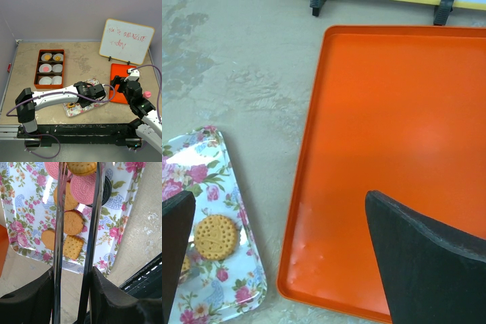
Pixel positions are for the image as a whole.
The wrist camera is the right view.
**What's the distance from my viewpoint to the flat orange tray at (409, 135)? Roughly is fine.**
13 in

**In three-dimensional space, how far apart are the flat orange tray at (409, 135) and point (206, 226)? Roughly is fine.**
9 in

**How far into the scene is point (430, 77), counting from the camera? Roughly is fine.**
14 in

**Tell me the depth offset from point (439, 224) to point (432, 55). Roughly is fine.**
10 in

**Tell me whether point (450, 300) is closer to the camera than point (206, 226). (yes/no)**
yes

**How far off is point (216, 156) from whoever took this picture? Roughly is fine.**
13 in

**Estimate the distance from the camera to point (385, 164). Roughly is fine.**
13 in

